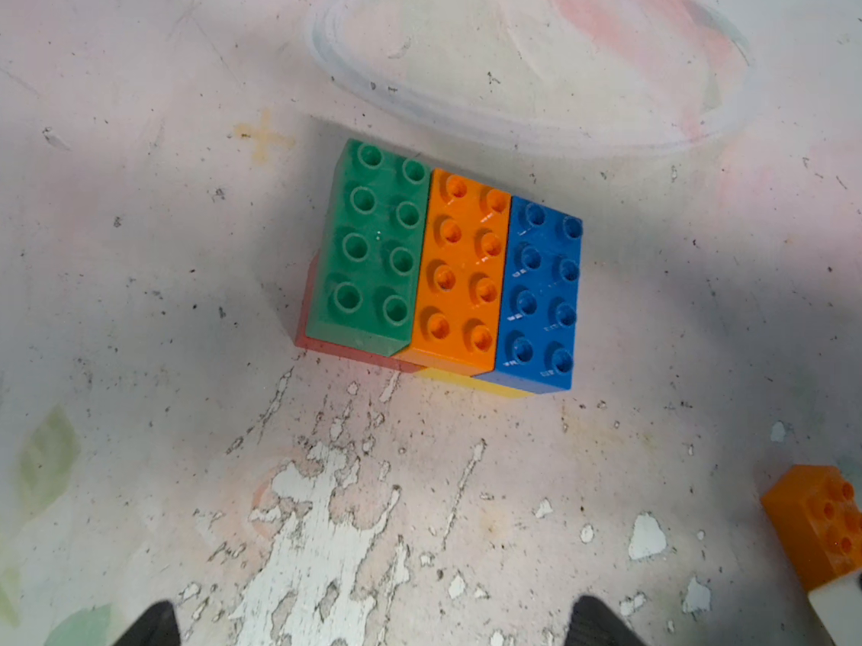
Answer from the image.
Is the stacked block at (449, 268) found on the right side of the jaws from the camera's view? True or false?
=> True
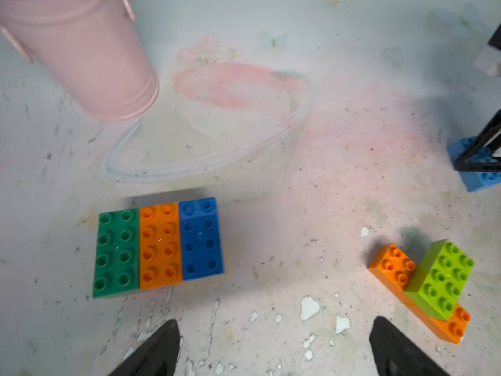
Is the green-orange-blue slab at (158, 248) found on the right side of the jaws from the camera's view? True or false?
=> False
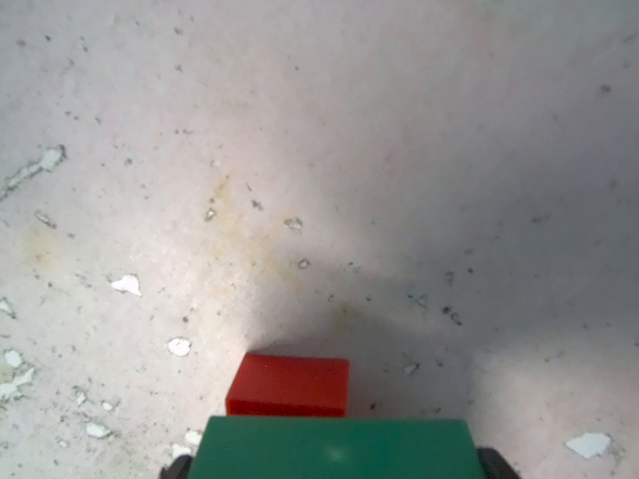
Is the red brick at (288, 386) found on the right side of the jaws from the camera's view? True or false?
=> False
